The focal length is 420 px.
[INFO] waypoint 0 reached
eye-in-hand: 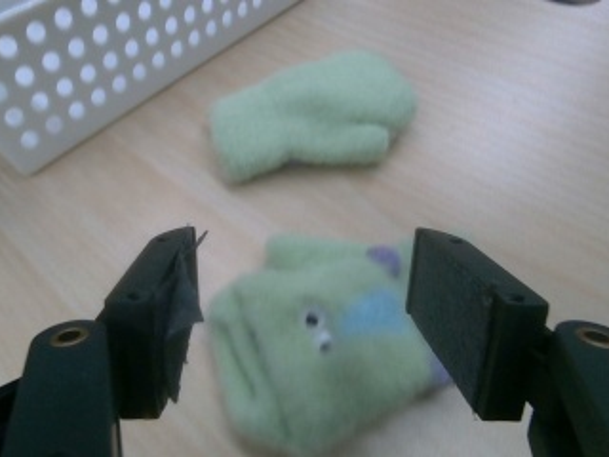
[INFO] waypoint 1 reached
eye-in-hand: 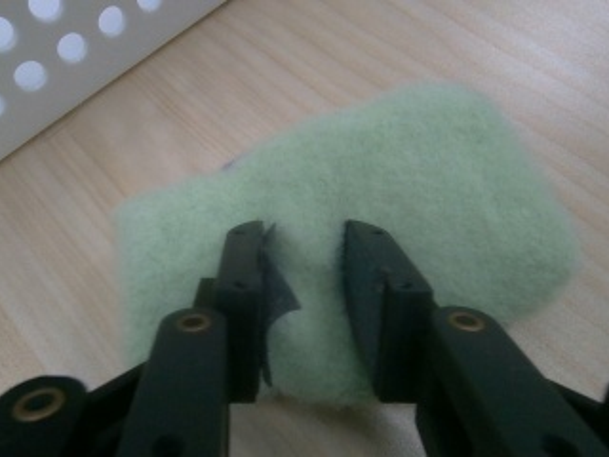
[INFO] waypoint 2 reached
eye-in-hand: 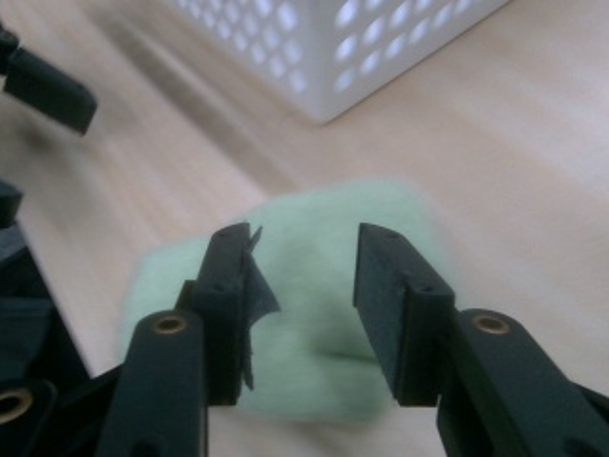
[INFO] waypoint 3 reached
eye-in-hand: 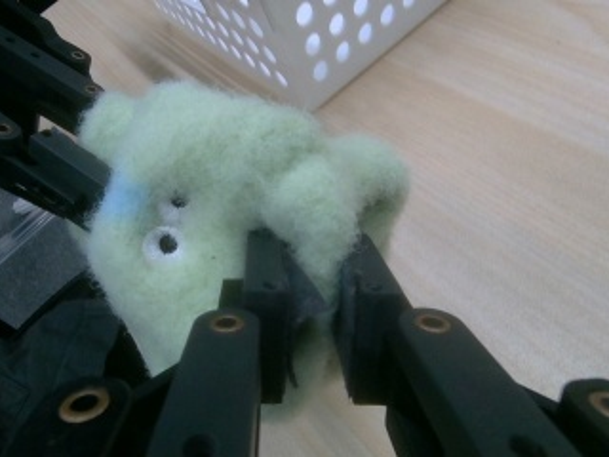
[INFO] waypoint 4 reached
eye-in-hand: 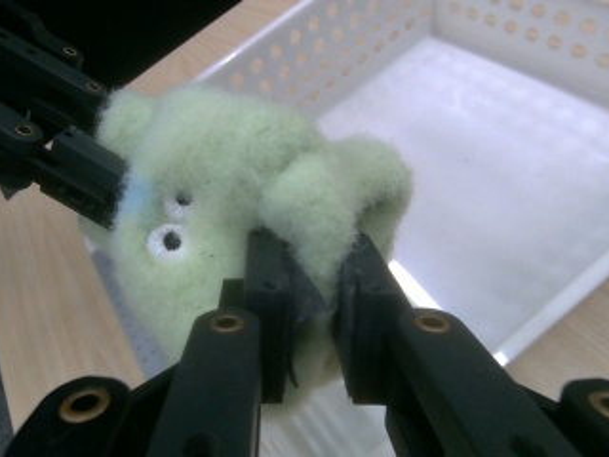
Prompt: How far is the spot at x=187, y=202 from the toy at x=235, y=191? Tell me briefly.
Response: Around 1.2 cm.

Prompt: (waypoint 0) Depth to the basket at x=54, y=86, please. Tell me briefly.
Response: 20.2 cm from the camera.

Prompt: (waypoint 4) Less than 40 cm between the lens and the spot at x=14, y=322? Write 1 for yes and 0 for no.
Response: 1

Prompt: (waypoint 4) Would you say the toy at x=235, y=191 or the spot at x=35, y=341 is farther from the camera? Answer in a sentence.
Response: The spot at x=35, y=341 is the more distant one.

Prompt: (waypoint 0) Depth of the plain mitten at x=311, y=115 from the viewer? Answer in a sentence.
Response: Its depth is about 22.3 cm.

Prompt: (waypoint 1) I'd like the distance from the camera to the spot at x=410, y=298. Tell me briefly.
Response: Approximately 7.4 cm.

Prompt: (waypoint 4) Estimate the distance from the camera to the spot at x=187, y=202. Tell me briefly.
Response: 9.1 cm.

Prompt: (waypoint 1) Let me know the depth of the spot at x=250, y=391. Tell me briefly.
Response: Maybe 7.4 cm.

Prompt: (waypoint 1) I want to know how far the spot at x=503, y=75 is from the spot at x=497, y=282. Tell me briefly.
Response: Somewhere around 8.5 cm.

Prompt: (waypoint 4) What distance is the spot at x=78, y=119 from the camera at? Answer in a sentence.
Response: I'd estimate 15.4 cm.

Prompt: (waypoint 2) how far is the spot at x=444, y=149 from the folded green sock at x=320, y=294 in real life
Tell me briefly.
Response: Roughly 8.6 cm.

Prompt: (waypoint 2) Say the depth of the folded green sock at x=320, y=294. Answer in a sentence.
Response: It's 15.2 cm away.

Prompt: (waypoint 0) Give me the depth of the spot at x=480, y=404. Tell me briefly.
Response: 7.7 cm or so.

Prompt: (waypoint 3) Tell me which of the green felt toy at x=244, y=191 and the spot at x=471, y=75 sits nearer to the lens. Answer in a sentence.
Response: The closer one is the green felt toy at x=244, y=191.

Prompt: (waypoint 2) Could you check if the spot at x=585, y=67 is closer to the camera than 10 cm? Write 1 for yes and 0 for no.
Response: 0

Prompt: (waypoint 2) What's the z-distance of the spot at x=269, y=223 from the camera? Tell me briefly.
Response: 17.1 cm.

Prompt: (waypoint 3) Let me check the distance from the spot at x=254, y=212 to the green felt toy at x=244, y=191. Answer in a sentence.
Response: I'd say 0.5 cm.

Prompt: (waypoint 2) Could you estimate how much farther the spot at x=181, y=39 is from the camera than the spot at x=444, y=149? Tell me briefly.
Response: Something like 5.8 cm.

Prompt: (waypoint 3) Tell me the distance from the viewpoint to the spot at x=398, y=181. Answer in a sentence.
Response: Its depth is about 9.4 cm.

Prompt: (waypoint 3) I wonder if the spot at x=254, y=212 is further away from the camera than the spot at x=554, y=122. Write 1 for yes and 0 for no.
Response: 0

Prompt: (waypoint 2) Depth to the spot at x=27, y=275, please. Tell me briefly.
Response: Somewhere near 28.1 cm.

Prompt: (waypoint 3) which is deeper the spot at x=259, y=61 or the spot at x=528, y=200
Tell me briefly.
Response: Farther: the spot at x=259, y=61

